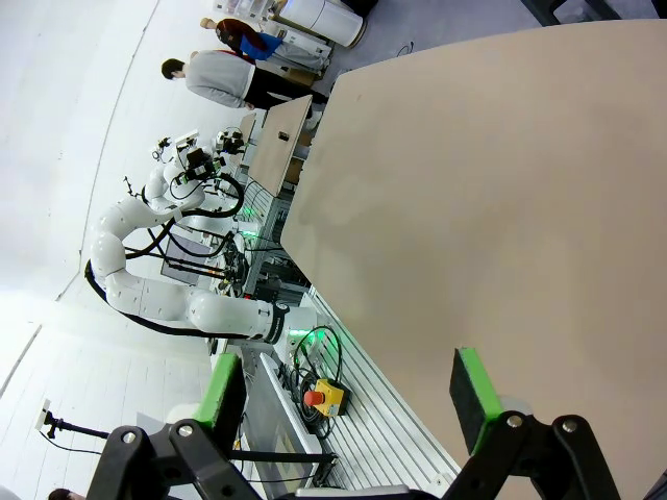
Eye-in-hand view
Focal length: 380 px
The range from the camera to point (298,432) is ninety-eight centimetres.
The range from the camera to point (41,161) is four hundred six centimetres.
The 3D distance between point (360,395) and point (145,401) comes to two hundred eighty centimetres.
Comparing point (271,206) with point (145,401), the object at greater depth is point (145,401).
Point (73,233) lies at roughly four hundred fifty-five centimetres from the camera.
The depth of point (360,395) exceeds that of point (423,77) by eighteen centimetres.
